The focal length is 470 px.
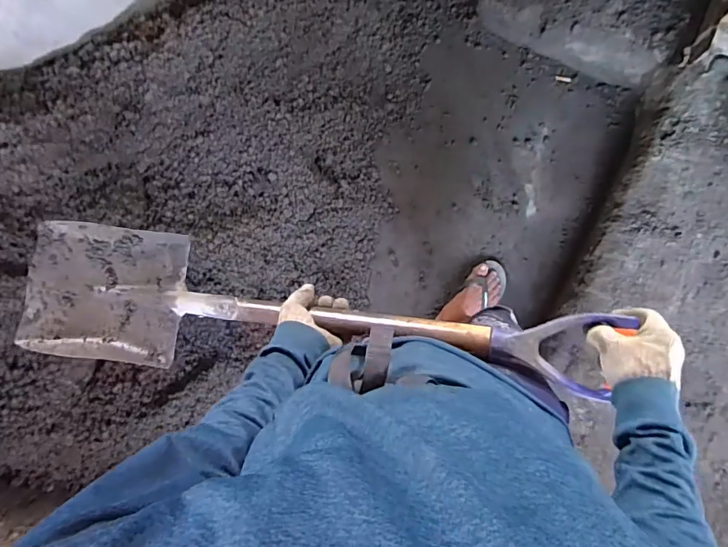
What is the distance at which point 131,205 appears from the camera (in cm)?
105.0

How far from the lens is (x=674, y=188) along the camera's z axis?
1.05m

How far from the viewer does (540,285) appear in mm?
1260

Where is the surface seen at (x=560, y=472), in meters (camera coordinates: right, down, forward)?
(0.120, 0.122, 0.288)

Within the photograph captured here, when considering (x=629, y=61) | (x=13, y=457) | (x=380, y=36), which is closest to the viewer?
(x=13, y=457)

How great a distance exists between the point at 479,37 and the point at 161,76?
0.82 meters

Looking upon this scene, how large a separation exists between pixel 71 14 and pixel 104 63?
0.12 m

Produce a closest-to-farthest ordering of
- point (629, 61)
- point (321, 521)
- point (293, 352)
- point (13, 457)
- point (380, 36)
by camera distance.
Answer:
1. point (321, 521)
2. point (293, 352)
3. point (13, 457)
4. point (629, 61)
5. point (380, 36)

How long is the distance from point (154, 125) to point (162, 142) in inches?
1.68

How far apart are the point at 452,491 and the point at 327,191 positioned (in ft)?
3.56

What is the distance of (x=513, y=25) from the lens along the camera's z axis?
1.21 metres

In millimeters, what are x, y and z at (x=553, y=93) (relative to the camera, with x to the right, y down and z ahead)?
(510, -485, 1265)

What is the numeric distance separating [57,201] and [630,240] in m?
1.24

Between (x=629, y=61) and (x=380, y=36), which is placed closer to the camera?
(x=629, y=61)

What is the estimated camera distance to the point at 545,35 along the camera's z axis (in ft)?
3.91

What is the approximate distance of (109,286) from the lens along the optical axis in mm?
822

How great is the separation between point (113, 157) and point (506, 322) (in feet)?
2.95

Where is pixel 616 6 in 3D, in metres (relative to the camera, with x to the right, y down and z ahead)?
(0.610, -0.644, 1.131)

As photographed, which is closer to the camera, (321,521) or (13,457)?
(321,521)

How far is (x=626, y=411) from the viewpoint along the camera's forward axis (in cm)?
52.0

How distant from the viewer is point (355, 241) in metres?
1.34

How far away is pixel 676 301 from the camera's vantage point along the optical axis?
105.0cm
